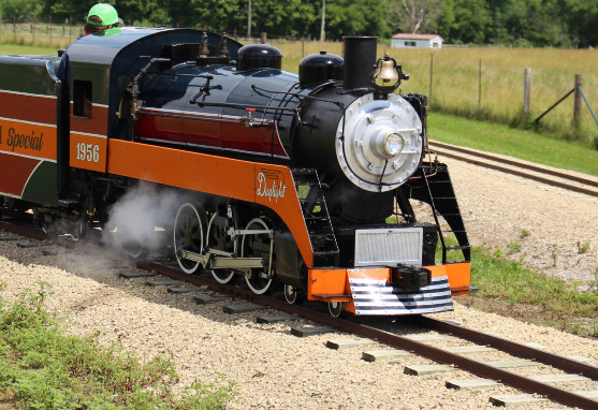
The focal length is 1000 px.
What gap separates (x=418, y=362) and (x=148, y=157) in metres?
3.82

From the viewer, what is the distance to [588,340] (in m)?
9.04

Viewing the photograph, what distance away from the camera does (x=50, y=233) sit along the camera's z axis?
39.4 ft

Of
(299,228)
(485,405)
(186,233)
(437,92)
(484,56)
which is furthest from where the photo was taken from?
(484,56)

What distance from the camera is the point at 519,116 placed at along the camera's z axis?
27.2 metres

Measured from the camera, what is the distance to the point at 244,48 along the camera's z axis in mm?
10258

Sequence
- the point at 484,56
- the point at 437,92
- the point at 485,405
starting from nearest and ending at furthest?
1. the point at 485,405
2. the point at 437,92
3. the point at 484,56

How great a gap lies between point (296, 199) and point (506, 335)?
218cm

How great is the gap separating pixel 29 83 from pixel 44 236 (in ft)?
6.07

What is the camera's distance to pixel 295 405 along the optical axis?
6929 mm

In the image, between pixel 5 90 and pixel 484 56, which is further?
pixel 484 56

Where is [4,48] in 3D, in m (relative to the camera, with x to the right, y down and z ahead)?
(-12.73, -6.77, 42.22)

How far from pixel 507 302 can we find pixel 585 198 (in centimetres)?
690

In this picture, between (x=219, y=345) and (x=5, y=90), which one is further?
(x=5, y=90)

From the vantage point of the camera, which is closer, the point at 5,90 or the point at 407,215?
the point at 407,215

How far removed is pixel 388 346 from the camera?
27.4ft

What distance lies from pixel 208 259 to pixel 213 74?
198 centimetres

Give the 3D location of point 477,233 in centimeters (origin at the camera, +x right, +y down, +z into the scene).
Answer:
(246, 39, 1417)

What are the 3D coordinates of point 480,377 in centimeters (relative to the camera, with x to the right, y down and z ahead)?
(135, 129, 767)

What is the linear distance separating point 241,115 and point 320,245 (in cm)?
161

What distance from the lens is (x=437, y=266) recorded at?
30.4 ft

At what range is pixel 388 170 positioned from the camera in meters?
9.19

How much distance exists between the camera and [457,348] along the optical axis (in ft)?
27.5
